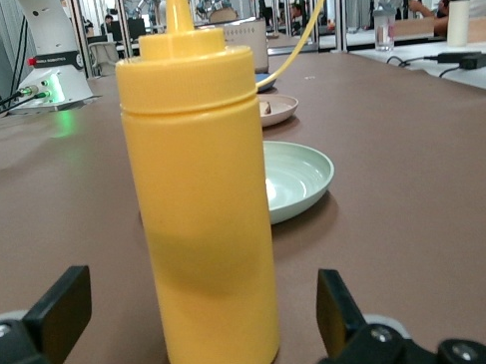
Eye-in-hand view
### Would moving right or moving left take the gripper away from the mint-green plate at column 300, row 174?
Left.

### From the camera's view, compared with the bottle at column 192, row 124, is the mint-green plate at column 300, row 174 right or left?
Right.

### If the robot picked up the mint-green plate at column 300, row 174 and set it down at the bottle at column 192, row 124, would the object move farther from the camera or closer to the camera?
Closer.

